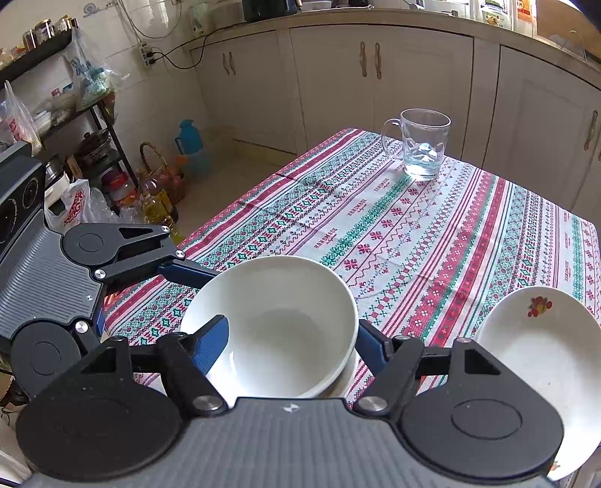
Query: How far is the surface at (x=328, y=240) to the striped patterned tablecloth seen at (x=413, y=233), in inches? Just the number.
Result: 4.3
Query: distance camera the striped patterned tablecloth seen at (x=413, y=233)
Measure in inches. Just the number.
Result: 12.7
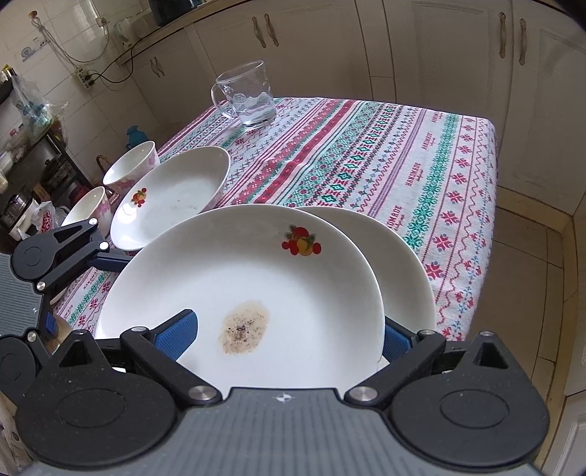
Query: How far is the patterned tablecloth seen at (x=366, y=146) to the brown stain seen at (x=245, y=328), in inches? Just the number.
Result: 9.8
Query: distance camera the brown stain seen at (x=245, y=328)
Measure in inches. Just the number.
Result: 6.4
